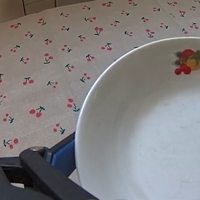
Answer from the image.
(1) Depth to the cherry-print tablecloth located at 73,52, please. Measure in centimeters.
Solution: 32.2 cm.
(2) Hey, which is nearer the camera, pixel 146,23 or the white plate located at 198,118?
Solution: The white plate located at 198,118.
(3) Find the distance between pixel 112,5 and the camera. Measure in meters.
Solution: 0.381 m.
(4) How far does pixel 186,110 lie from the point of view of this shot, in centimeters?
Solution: 17.4 cm.
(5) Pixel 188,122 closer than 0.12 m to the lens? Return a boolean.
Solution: False
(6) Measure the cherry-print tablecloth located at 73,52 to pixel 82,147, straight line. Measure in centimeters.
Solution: 20.9 cm.
